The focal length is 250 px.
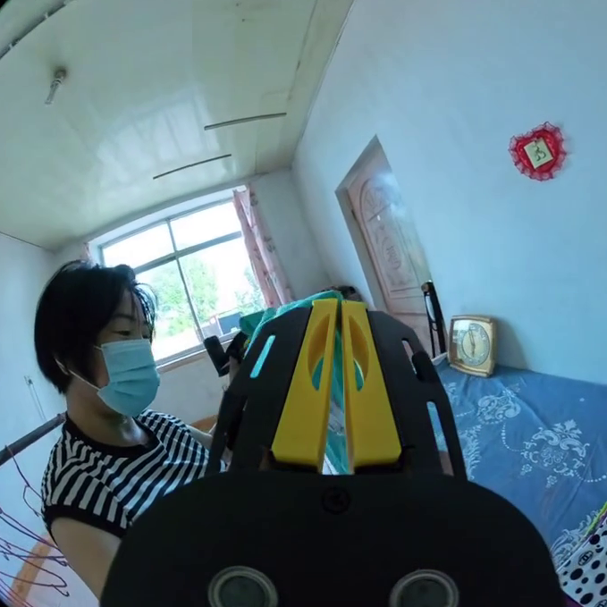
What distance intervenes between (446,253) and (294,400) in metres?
1.748

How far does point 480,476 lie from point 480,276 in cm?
111.0

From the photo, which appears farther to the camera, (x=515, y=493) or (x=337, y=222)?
(x=337, y=222)

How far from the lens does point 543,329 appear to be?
0.903 m

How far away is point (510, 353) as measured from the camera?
3.812 ft

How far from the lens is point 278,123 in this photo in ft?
8.600

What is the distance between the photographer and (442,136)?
1.129m

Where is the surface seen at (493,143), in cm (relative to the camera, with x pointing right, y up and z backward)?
(91.0, 80.2, -84.2)

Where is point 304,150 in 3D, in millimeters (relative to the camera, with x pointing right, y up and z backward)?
(-32, 2098, -3077)

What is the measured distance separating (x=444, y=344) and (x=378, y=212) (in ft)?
4.496

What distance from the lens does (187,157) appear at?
2.652m

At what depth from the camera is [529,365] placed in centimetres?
102.7

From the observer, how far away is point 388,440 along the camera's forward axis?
5.9 cm

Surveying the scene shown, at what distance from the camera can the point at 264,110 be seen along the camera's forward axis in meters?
2.305

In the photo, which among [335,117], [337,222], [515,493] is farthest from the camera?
[337,222]

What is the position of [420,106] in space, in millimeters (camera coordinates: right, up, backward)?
(695, 1245, -1163)

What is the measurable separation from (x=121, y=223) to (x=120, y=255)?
1.734 ft

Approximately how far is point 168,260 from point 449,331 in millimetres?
3909

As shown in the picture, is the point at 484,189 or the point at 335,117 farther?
the point at 335,117

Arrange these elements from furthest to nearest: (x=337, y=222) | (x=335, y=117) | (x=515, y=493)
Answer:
(x=337, y=222)
(x=335, y=117)
(x=515, y=493)

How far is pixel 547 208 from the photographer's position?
2.343 ft

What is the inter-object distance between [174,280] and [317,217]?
7.831 ft

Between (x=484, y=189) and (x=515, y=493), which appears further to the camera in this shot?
(x=484, y=189)
